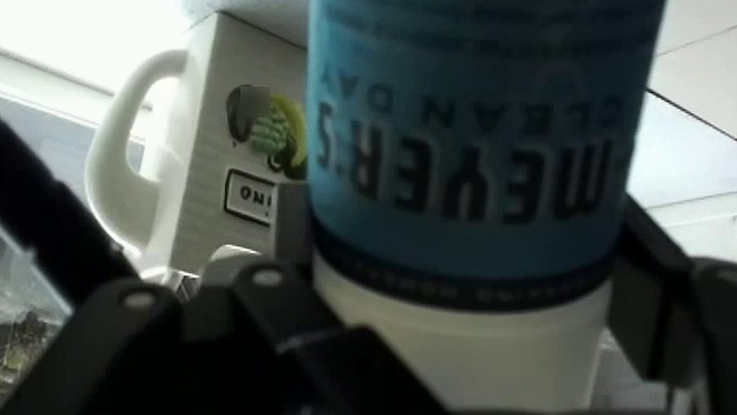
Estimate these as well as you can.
[INFO] point (456, 56) camera distance: 11.4 cm.
[INFO] d(the bottle located at (487, 3), point (21, 0)): 51.0 cm.
[INFO] the bottle located at (487, 3) distance from viewpoint: 11.0 cm.
